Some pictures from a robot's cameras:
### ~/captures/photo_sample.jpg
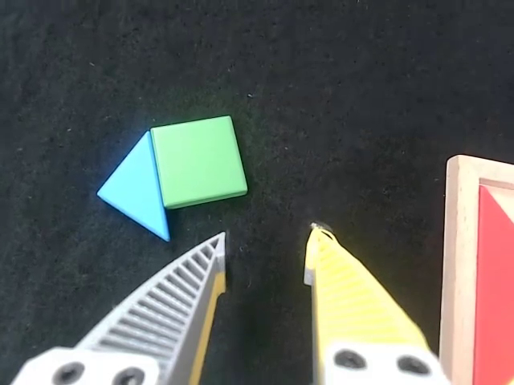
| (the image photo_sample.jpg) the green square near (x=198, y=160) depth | 15.3 centimeters |
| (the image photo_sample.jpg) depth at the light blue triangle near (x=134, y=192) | 14.8 centimeters |
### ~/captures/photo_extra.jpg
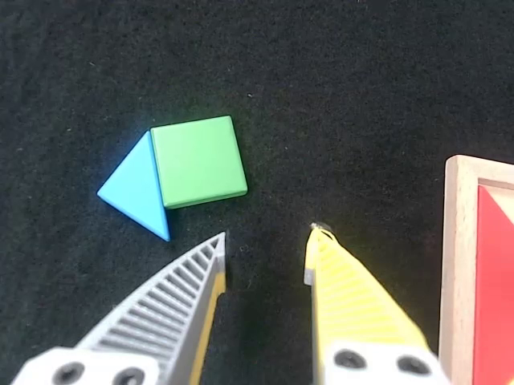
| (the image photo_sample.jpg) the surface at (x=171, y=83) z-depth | 16.9 centimeters |
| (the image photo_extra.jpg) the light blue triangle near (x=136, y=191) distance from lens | 14.8 centimeters |
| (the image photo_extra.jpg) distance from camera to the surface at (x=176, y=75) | 17.0 centimeters |
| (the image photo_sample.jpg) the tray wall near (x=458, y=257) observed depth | 16.0 centimeters |
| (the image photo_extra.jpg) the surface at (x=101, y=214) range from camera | 15.2 centimeters |
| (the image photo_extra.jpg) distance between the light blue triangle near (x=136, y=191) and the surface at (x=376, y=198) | 10.5 centimeters |
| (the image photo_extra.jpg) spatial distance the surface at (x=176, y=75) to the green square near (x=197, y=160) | 4.6 centimeters |
